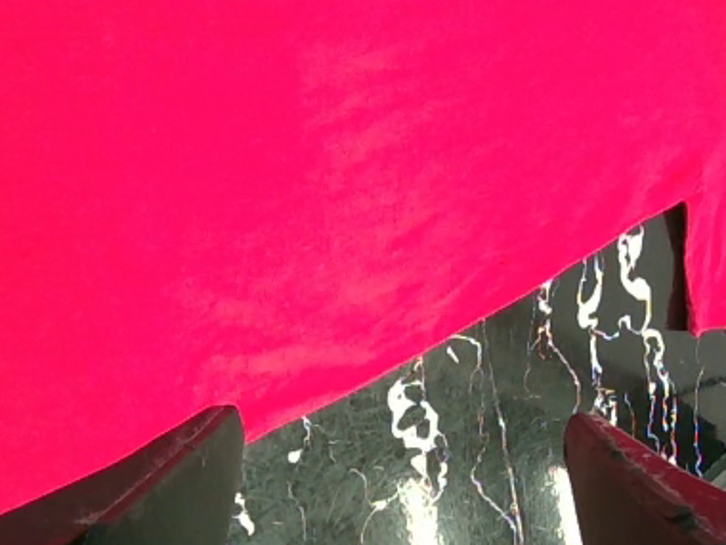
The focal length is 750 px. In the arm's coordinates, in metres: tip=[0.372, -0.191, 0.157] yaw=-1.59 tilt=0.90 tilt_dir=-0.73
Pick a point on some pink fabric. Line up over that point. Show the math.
Pink fabric: at (169, 142)
Spot straight below the gripper: (146, 313)
Error right in the image ≈ 0.011 m
Error up in the image ≈ 0.057 m
Image right, in the arm's axes = (cos(yaw), sin(yaw)) = (cos(-1.59), sin(-1.59)) = (-0.019, -1.000)
Image up, in the arm's axes = (-sin(yaw), cos(yaw)) = (1.000, -0.019)
Move = error right × image right + error up × image up = 0.011 × (-0.019, -1.000) + 0.057 × (1.000, -0.019) = (0.057, -0.012) m
New position = tip + move = (0.372, -0.191) + (0.057, -0.012) = (0.429, -0.203) m
Distance to move = √(0.057² + (-0.012)²) = 0.058 m
Lined up to begin with (within 0.02 m)? 0.058 ≥ 0.02, so no
